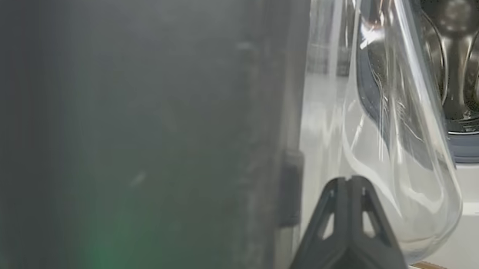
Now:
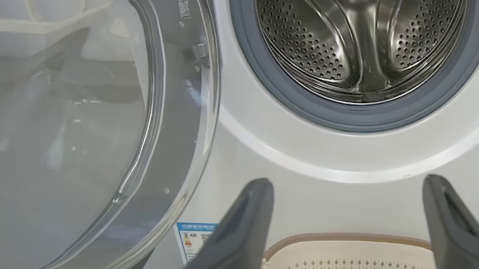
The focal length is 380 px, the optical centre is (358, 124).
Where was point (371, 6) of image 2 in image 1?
[468, 37]
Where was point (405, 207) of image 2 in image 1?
[472, 244]
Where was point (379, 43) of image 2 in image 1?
[467, 73]
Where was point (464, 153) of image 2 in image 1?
out of view
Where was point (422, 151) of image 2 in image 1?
out of view
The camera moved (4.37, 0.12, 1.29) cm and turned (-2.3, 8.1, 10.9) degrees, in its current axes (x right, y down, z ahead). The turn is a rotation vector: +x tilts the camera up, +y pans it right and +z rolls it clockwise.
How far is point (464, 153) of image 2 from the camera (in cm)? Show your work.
In image 1: out of view, so can't triangulate
Depth by eye ~ 54.9 cm
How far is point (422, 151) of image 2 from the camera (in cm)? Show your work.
In image 1: out of view, so can't triangulate
Depth by eye ~ 56.6 cm
